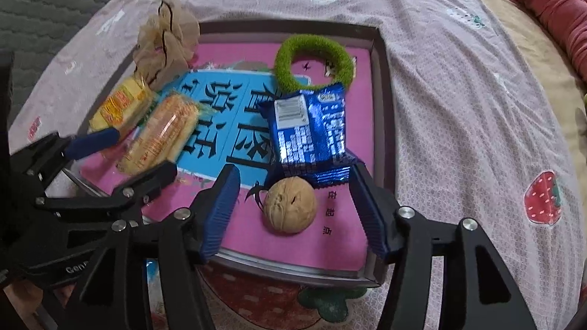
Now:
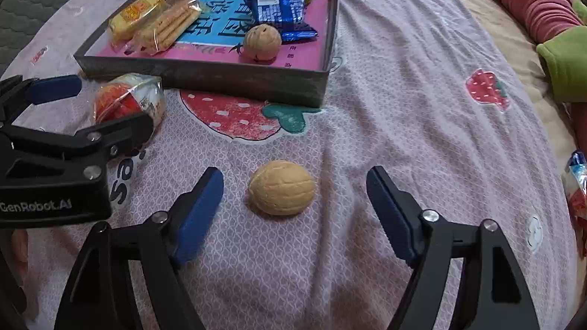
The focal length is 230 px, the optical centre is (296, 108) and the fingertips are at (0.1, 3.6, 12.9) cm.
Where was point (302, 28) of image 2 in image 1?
[344, 165]
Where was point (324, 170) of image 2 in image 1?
out of view
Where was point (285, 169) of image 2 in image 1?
out of view
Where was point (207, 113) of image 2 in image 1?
[233, 297]
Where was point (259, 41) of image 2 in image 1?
[288, 221]
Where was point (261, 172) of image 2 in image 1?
out of view
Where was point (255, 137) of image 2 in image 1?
[293, 328]
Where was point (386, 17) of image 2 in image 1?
[447, 105]
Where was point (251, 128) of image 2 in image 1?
[287, 319]
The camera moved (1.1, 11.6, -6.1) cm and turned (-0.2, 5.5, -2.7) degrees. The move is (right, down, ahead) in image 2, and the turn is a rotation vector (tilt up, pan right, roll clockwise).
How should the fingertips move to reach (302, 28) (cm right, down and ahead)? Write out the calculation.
In image 1: (344, 165)
Lens distortion: small
Without the rotation = (344, 165) rotated by (0.2, -5.5, 2.7) degrees = (319, 165)
Disparity in y = 165 - 28 = 137 px
Pixels from centre = 165 - 108 = 57 px
Depth = (focal length * move down - pixels from centre * move ahead) / disparity = (230 * 11.6 - 57 * (-6.1)) / 137 = (2668 - (-347.7)) / 137 = 3015.7 / 137 = 22.0 cm
Right of the camera: about 0.6 cm
Down from the camera: about -8.0 cm
Offset = (right, down, depth) - fingertips = (0.6, -8.0, 22.0) - (0.1, 3.6, 12.9) = (0.5, -11.6, 9.1) cm
Would closing now pinch that exact spot? no
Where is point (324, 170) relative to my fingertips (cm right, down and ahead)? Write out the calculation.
In image 1: out of view, so can't triangulate
Depth: about 13.4 cm
Right of the camera = (x - centre x) * depth / focal length = (324 - 296) * 13.4 / 230 = 1.6 cm
Down from the camera = (y - centre y) * depth / focal length = (170 - 108) * 13.4 / 230 = 3.6 cm
Offset = (right, down, depth) - fingertips = (1.6, 3.6, 13.4) - (0.1, 3.6, 12.9) = (1.5, 0.0, 0.5) cm
Would closing now pinch that exact spot? yes
